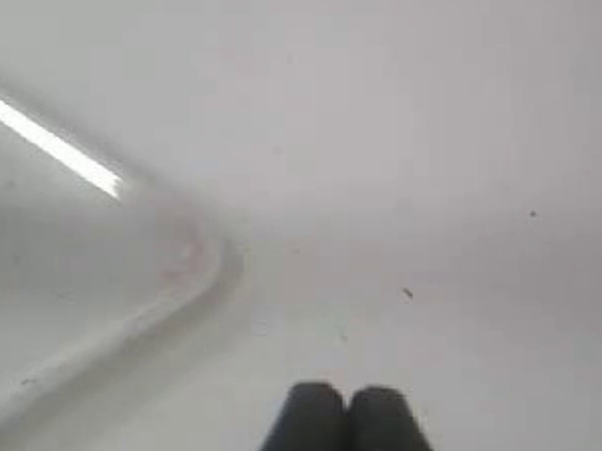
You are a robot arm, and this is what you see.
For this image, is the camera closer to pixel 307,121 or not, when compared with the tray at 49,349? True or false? false
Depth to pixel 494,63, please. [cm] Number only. 52.0
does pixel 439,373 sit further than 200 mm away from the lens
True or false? true
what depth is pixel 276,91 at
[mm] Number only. 485
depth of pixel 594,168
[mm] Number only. 446
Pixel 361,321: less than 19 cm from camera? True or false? false
